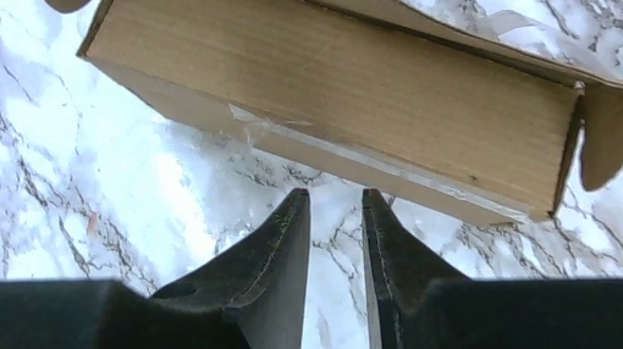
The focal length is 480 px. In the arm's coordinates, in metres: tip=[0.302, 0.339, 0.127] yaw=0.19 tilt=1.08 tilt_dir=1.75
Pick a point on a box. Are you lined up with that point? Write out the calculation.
Box: at (312, 67)
Going straight down, the gripper lands at: (339, 218)
Gap right in the image ≈ -0.009 m
Gap up in the image ≈ 0.050 m
Image right, in the arm's axes = (cos(yaw), sin(yaw)) = (cos(0.19), sin(0.19)) = (0.982, 0.189)
Image up, in the arm's axes = (-sin(yaw), cos(yaw)) = (-0.189, 0.982)
Move = gap right × image right + gap up × image up = -0.009 × (0.982, 0.189) + 0.050 × (-0.189, 0.982) = (-0.018, 0.047) m
Goal = tip + move = (0.302, 0.339) + (-0.018, 0.047) = (0.284, 0.386) m
Length of the move = √((-0.018)² + 0.047²) = 0.050 m
Lined up (within 0.02 m)? 0.050 ≥ 0.02, so no
